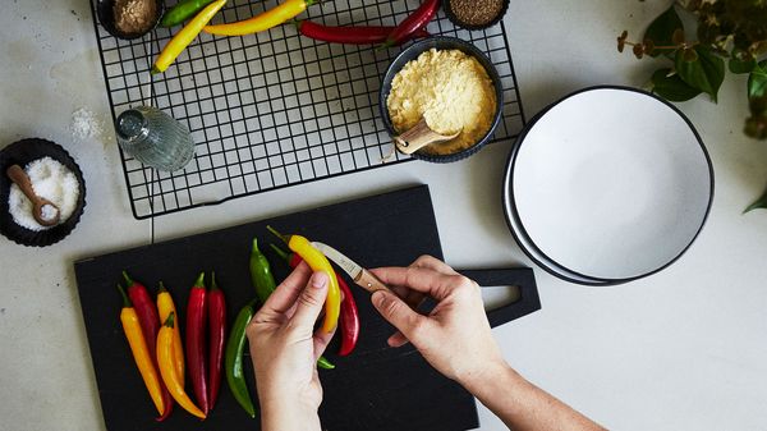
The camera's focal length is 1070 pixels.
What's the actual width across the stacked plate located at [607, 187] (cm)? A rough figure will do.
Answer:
21 centimeters
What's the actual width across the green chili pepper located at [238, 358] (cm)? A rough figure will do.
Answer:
2 centimeters
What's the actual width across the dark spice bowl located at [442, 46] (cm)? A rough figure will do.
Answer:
12 centimeters
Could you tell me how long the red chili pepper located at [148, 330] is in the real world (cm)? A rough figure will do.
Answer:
15 centimeters
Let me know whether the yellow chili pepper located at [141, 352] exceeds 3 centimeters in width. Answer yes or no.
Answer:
no
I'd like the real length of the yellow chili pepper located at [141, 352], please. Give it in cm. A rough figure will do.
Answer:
14 centimeters
